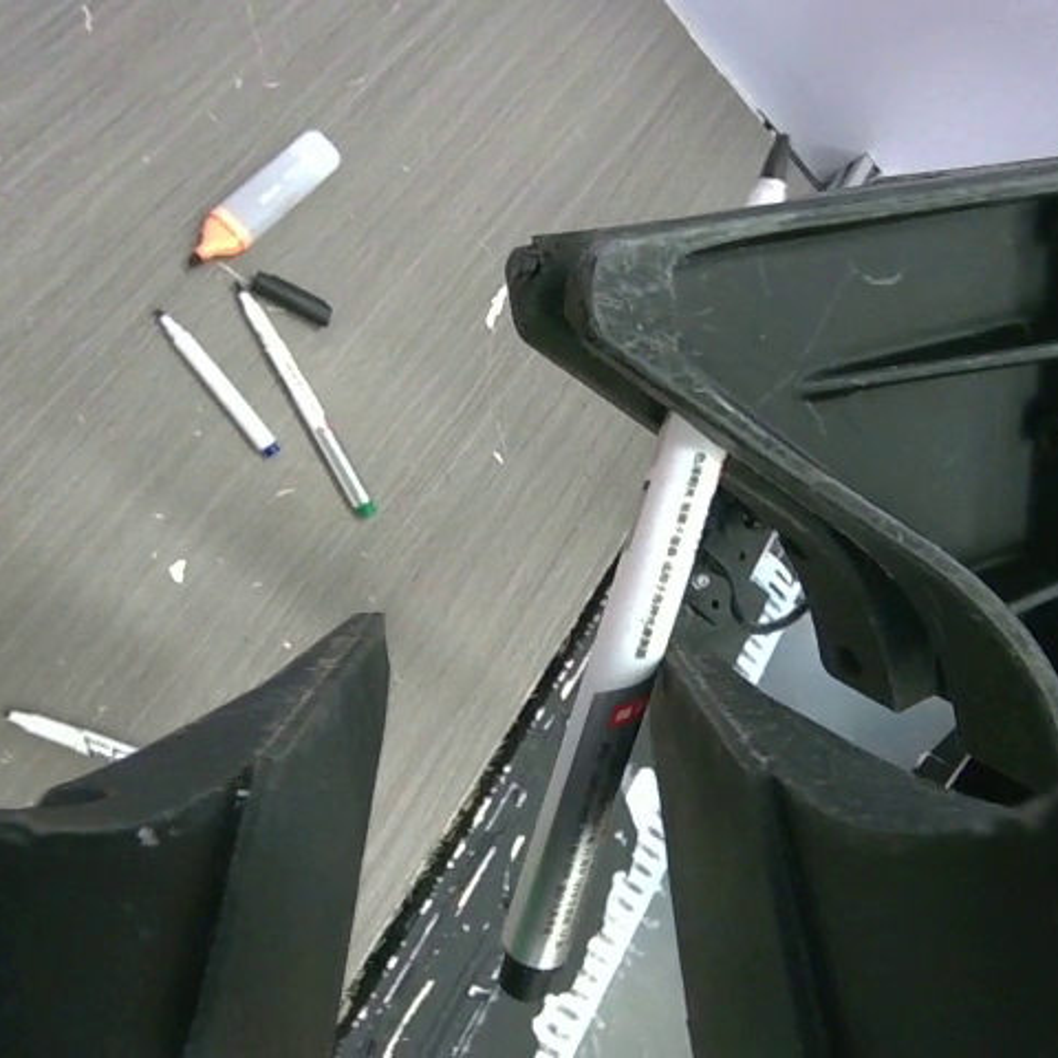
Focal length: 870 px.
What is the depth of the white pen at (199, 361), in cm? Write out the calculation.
Real span ≈ 8.6 cm
Edge pixels: (158, 311), (274, 452)
Span in the image = √((274 - 158)² + (452 - 311)²) = 183 px
Distance = focal length · real span / span in the image = 870 · 8.6 / 183 = 40.9 cm
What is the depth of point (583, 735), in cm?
12.8
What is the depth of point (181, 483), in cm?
41.3
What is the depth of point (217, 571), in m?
0.417
